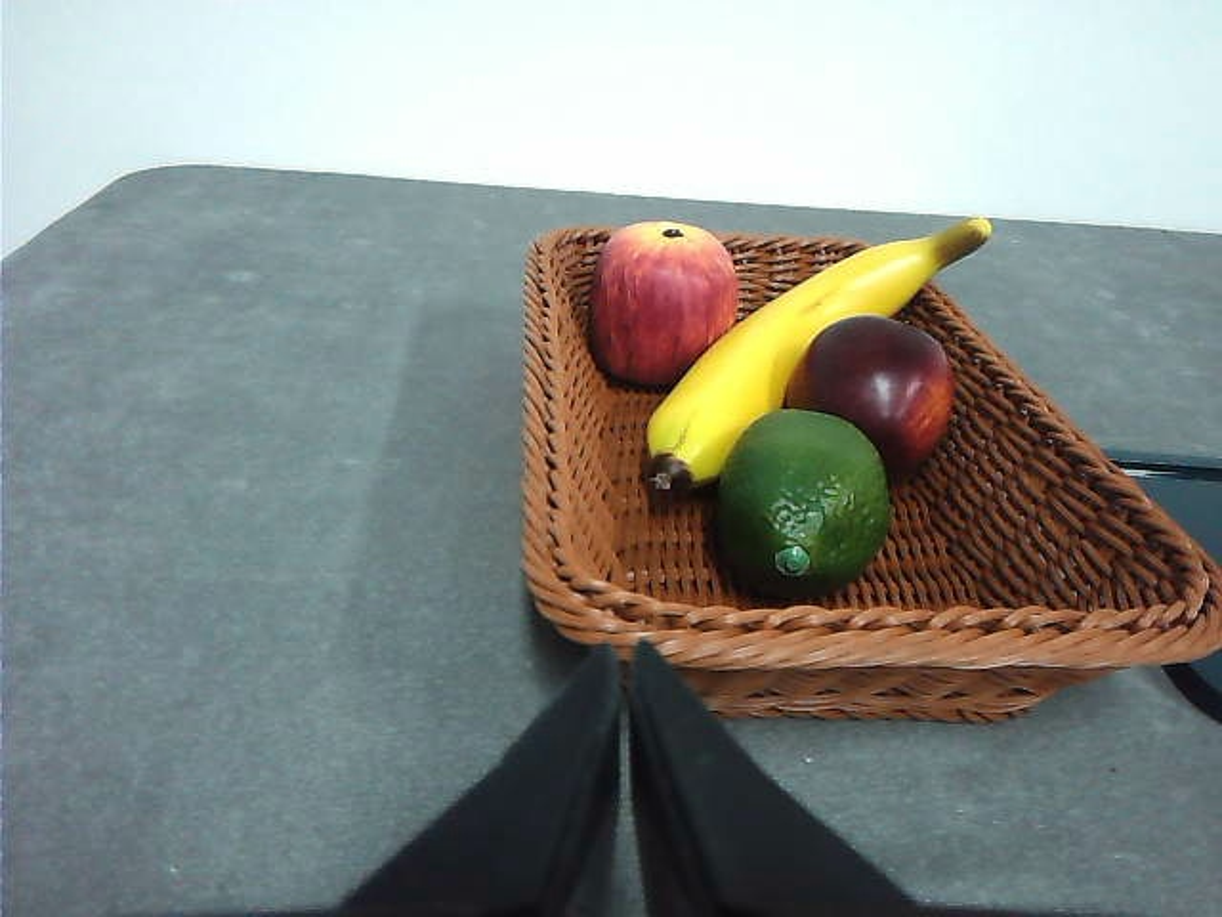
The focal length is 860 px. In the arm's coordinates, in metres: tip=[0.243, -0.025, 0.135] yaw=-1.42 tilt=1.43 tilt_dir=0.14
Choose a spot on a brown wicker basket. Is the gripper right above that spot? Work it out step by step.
Brown wicker basket: pixel (571, 572)
Spot straight below the gripper: below the image
Gap right in the image ~ -0.012 m
Gap up in the image ~ 0.083 m
Image right, in the arm's axes = (cos(yaw), sin(yaw)) = (cos(-1.42), sin(-1.42)) = (0.150, -0.989)
Image up, in the arm's axes = (-sin(yaw), cos(yaw)) = (0.989, 0.150)
Move = gap right * image right + gap up * image up = -0.012 * (0.150, -0.989) + 0.083 * (0.989, 0.150) = (0.080, 0.024) m
Goal = tip + move = (0.243, -0.025) + (0.080, 0.024) = (0.323, -0.001) m
Distance to move = sqrt(0.080**2 + 0.024**2) = 0.084 m
Lined up (within 0.02 m)? 0.084 >= 0.02, so no
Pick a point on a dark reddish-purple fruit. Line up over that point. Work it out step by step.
Dark reddish-purple fruit: pixel (884, 383)
Spot straight below the gripper: below the image
Gap right in the image ~ 0.099 m
Gap up in the image ~ 0.206 m
Image right, in the arm's axes = (cos(yaw), sin(yaw)) = (cos(-1.42), sin(-1.42)) = (0.150, -0.989)
Image up, in the arm's axes = (-sin(yaw), cos(yaw)) = (0.989, 0.150)
Move = gap right * image right + gap up * image up = 0.099 * (0.150, -0.989) + 0.206 * (0.989, 0.150) = (0.219, -0.067) m
Goal = tip + move = (0.243, -0.025) + (0.219, -0.067) = (0.462, -0.092) m
Distance to move = sqrt(0.219**2 + (-0.067)**2) = 0.229 m
Lined up before moving (within 0.02 m)? 0.229 >= 0.02, so no
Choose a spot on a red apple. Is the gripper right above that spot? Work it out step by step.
Red apple: pixel (661, 302)
Spot straight below the gripper: below the image
Gap right in the image ~ 0.017 m
Gap up in the image ~ 0.266 m
Image right, in the arm's axes = (cos(yaw), sin(yaw)) = (cos(-1.42), sin(-1.42)) = (0.150, -0.989)
Image up, in the arm's axes = (-sin(yaw), cos(yaw)) = (0.989, 0.150)
Move = gap right * image right + gap up * image up = 0.017 * (0.150, -0.989) + 0.266 * (0.989, 0.150) = (0.266, 0.023) m
Goal = tip + move = (0.243, -0.025) + (0.266, 0.023) = (0.509, -0.002) m
Distance to move = sqrt(0.266**2 + 0.023**2) = 0.267 m
Lined up (within 0.02 m)? 0.267 >= 0.02, so no
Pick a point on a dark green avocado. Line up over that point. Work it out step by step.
Dark green avocado: pixel (802, 503)
Spot straight below the gripper: below the image
Gap right in the image ~ 0.057 m
Gap up in the image ~ 0.135 m
Image right, in the arm's axes = (cos(yaw), sin(yaw)) = (cos(-1.42), sin(-1.42)) = (0.150, -0.989)
Image up, in the arm's axes = (-sin(yaw), cos(yaw)) = (0.989, 0.150)
Move = gap right * image right + gap up * image up = 0.057 * (0.150, -0.989) + 0.135 * (0.989, 0.150) = (0.142, -0.036) m
Goal = tip + move = (0.243, -0.025) + (0.142, -0.036) = (0.385, -0.061) m
Distance to move = sqrt(0.142**2 + (-0.036)**2) = 0.146 m
Lined up before moving (within 0.02 m)? 0.146 >= 0.02, so no
